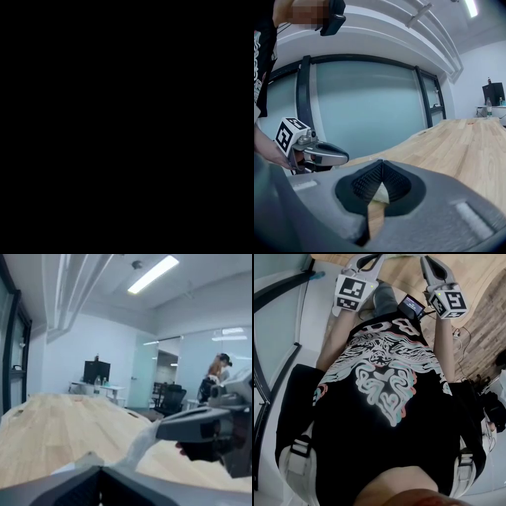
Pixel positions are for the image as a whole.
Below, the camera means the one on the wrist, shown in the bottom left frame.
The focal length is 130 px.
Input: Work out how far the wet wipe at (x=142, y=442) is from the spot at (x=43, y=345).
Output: approx 240cm
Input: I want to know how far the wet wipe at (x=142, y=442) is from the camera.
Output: It's roughly 17cm from the lens.
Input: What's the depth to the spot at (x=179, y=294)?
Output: Estimated at 351cm.
